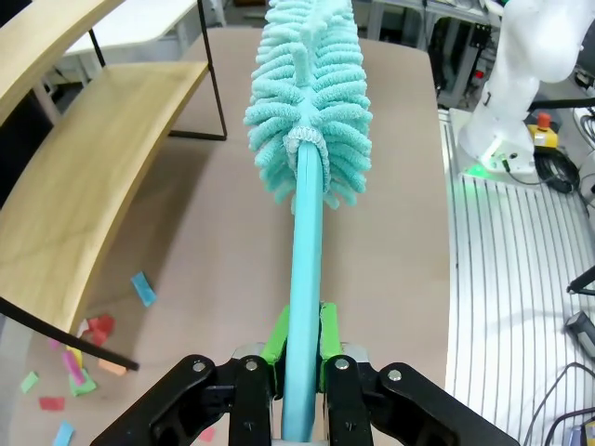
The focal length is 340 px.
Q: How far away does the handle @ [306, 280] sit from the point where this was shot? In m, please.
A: around 0.119 metres
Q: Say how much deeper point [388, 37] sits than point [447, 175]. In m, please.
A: around 1.404 metres
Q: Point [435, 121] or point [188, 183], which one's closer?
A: point [188, 183]
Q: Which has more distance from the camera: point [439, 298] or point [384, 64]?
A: point [384, 64]
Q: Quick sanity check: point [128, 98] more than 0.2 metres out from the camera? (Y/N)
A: Y
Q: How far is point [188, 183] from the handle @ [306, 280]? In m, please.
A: around 0.457 metres
